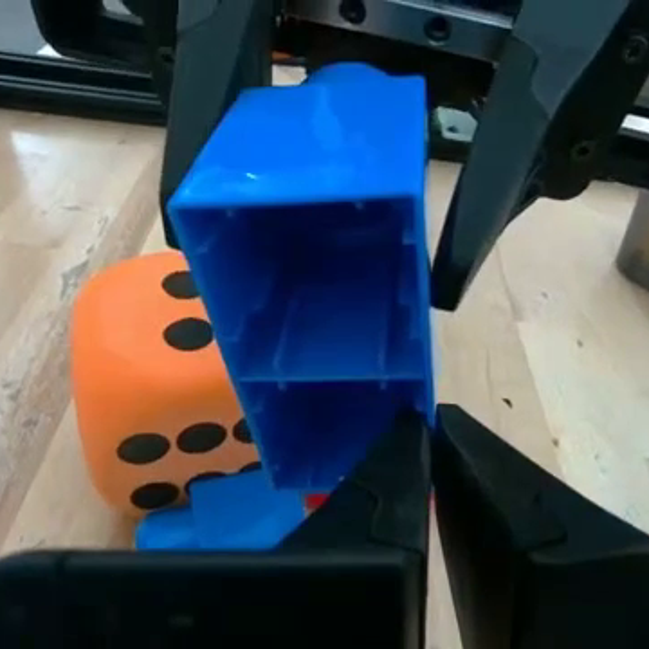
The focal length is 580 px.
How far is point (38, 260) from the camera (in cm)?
34.3
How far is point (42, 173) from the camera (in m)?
0.41
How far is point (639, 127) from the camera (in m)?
0.16
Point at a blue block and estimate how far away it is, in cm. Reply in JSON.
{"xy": [271, 173], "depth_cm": 8.1}
